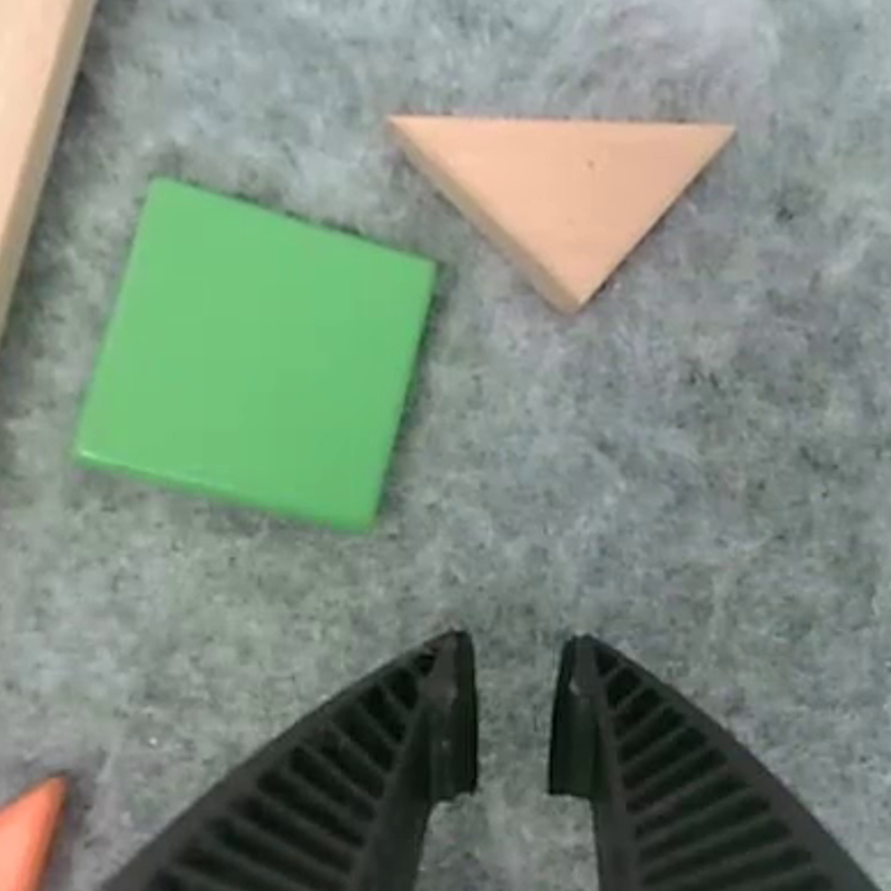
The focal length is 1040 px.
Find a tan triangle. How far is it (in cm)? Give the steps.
Location: (567, 183)
Endpoints: (557, 307), (561, 120)
Span in the image = sqrt((561 - 557)^2 + (307 - 120)^2) = 187 px
Real span ≈ 2.3 cm
Distance from the camera = focal length * real span / span in the image = 1040 * 2.3 / 187 = 12.8 cm
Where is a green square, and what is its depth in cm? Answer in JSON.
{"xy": [259, 355], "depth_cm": 12.0}
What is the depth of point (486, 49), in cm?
13.8
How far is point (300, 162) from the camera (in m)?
0.131
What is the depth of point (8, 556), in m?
0.121
